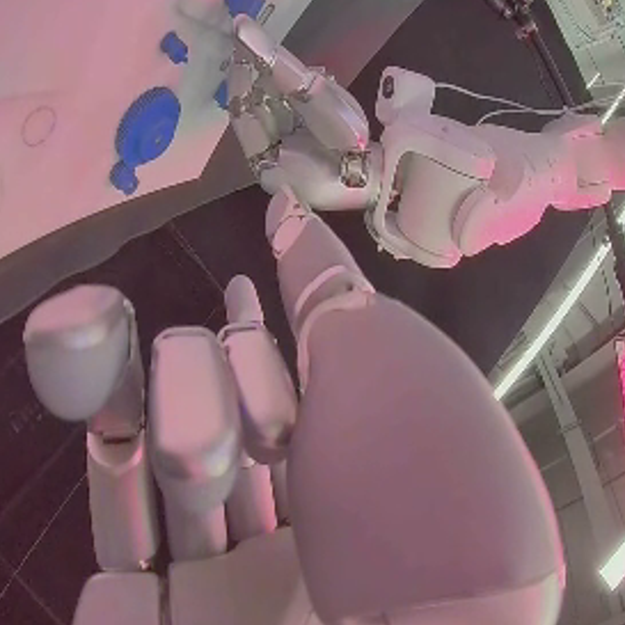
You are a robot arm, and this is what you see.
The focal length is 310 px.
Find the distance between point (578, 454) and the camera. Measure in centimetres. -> around 167.1 cm
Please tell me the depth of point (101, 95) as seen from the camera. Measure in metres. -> around 0.165 m
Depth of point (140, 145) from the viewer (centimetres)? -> around 22.0 cm
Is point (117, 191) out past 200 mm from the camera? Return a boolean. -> true
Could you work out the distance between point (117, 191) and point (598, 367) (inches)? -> around 134.9 in
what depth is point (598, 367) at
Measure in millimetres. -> around 2101 mm
